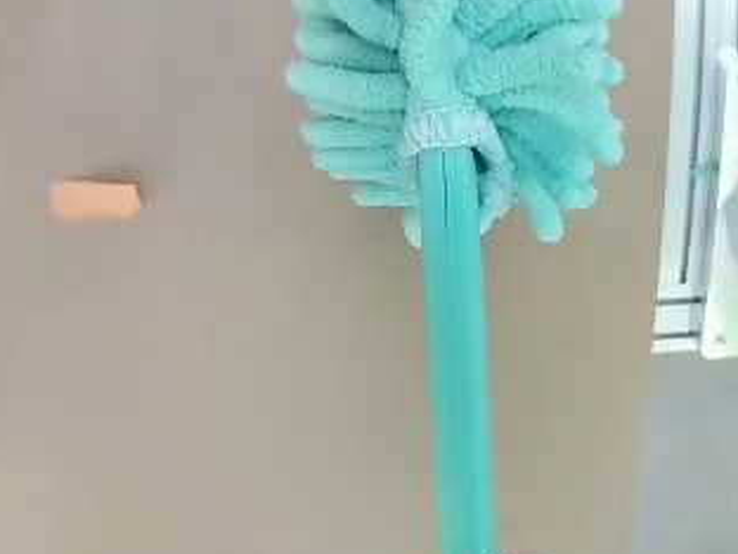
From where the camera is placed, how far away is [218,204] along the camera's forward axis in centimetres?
44.7

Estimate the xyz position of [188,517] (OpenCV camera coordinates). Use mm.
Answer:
(-116, 150, 521)

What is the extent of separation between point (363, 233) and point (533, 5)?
31.9 cm

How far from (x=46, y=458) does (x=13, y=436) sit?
0.025m

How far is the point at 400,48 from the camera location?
0.450ft

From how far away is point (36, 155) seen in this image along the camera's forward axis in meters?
0.430

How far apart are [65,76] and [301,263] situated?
0.526 ft

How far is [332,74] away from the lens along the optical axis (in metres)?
0.142

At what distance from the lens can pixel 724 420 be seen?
1.558m

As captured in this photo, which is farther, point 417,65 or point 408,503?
point 408,503

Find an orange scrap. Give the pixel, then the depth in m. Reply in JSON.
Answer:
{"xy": [95, 200], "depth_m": 0.440}

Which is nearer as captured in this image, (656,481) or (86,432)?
(86,432)

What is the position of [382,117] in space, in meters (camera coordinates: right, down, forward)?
(0.002, -0.027, 0.145)

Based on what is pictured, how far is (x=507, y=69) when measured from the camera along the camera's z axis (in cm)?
13.7

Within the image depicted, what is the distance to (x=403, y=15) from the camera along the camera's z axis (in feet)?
0.448

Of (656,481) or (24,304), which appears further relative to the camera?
(656,481)

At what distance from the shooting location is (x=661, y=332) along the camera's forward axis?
0.644m

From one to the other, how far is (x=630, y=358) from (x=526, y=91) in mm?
383
